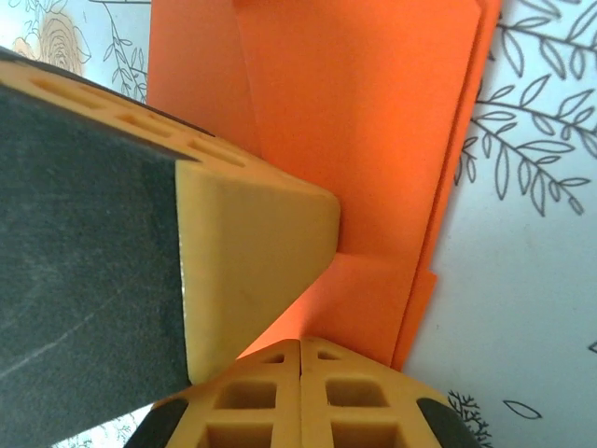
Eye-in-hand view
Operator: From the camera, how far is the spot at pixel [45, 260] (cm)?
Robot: ~5 cm
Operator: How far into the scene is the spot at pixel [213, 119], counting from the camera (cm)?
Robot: ~10 cm
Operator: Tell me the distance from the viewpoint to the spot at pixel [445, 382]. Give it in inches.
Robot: ~3 in
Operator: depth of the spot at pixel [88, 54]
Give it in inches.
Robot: ~5 in
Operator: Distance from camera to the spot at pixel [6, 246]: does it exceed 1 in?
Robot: Yep
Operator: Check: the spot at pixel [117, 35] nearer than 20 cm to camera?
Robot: Yep
